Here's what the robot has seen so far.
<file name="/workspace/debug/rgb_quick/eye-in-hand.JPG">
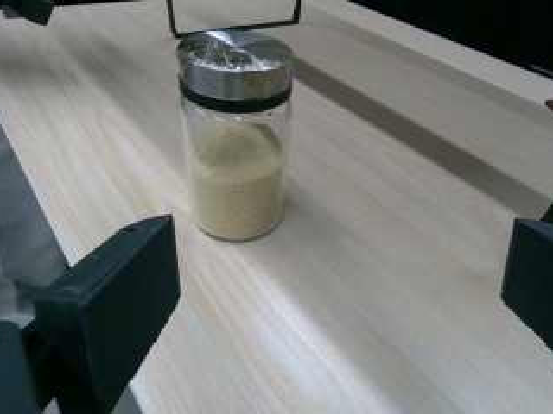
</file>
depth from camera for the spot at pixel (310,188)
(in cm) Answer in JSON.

{"estimate_cm": 33.3}

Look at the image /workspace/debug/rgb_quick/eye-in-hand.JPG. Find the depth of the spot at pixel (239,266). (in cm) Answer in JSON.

{"estimate_cm": 26.2}

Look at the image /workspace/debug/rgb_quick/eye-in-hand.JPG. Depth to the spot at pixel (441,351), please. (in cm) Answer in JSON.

{"estimate_cm": 22.3}

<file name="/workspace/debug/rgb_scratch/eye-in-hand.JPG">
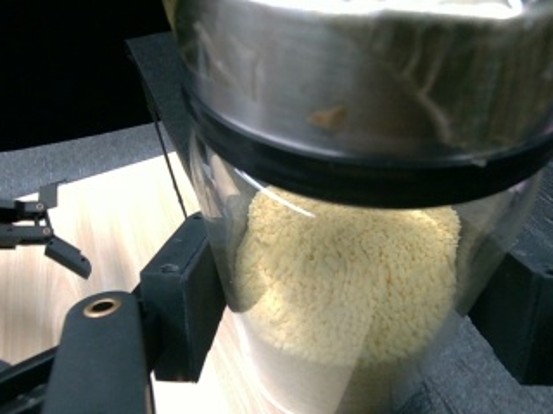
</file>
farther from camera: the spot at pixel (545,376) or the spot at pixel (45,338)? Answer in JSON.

{"estimate": "spot at pixel (45,338)"}

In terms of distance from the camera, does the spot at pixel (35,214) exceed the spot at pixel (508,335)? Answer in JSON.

{"estimate": true}

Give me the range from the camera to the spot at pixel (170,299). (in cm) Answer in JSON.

{"estimate_cm": 7.3}

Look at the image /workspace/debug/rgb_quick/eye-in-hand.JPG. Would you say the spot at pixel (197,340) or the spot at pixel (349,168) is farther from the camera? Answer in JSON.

{"estimate": "spot at pixel (349,168)"}

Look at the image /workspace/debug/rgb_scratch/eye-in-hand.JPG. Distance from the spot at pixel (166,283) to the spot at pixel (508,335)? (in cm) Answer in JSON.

{"estimate_cm": 7.1}

